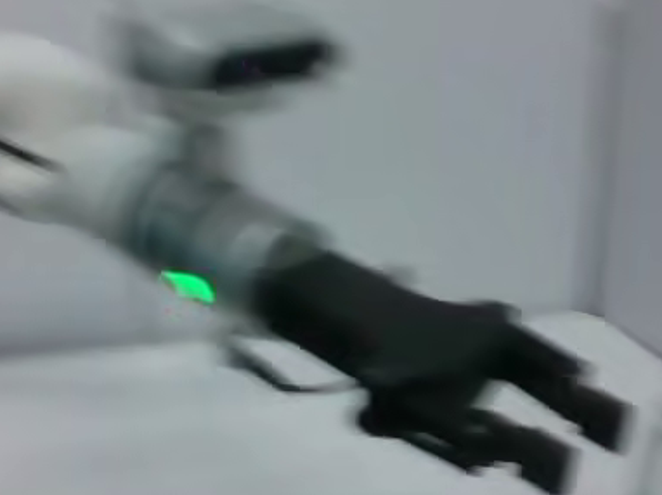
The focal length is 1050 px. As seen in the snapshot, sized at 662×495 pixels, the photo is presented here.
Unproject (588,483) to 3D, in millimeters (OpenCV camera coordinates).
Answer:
(166, 152, 679)

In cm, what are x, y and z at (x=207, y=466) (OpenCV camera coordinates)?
(-8.0, 14.1, 67.9)

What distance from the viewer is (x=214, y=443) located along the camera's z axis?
2.316 ft

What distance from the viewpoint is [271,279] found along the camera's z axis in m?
0.454

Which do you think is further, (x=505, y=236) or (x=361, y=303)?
(x=505, y=236)

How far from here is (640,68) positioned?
33.26 inches

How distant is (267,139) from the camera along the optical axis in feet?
2.702

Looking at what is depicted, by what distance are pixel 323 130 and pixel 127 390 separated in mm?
252

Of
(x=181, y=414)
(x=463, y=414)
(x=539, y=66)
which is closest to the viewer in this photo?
(x=463, y=414)

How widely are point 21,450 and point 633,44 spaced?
1.833 feet

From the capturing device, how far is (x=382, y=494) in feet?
2.153

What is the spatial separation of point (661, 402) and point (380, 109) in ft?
1.025

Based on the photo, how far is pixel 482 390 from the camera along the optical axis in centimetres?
44.2

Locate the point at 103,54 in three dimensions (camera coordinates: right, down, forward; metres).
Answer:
(-0.165, -0.140, 0.762)

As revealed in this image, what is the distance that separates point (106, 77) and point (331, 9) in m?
0.178

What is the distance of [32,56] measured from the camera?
0.544 meters

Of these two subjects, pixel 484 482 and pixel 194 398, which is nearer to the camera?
pixel 484 482

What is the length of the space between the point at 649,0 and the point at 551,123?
127 millimetres

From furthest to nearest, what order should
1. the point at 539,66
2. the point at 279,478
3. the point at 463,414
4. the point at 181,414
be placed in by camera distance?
the point at 539,66 > the point at 181,414 > the point at 279,478 > the point at 463,414

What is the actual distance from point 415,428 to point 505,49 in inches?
19.51

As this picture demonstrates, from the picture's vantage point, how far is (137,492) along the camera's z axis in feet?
2.124

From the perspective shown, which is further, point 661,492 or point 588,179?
point 588,179

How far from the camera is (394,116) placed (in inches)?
33.37
